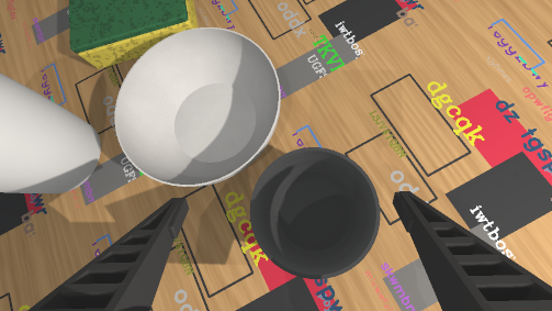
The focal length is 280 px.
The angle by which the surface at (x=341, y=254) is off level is 80 deg.
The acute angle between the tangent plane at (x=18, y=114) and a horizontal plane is 89 deg.
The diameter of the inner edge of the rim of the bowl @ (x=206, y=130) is 10.5 centimeters.
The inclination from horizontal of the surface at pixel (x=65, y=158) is 85 deg.
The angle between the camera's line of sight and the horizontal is 73 deg.
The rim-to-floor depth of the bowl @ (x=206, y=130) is 3.4 centimeters.
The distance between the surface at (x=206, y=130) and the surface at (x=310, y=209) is 9.4 centimeters.
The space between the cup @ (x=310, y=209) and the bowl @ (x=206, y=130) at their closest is 1.3 centimeters.
